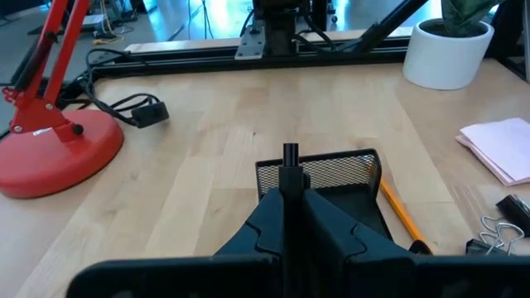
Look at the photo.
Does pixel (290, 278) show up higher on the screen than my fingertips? no
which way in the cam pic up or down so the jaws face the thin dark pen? up
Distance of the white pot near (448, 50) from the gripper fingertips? about 36.5 centimeters
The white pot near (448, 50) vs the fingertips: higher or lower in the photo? higher
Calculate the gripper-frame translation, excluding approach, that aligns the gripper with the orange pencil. 10.6 centimeters right, 7.4 centimeters down
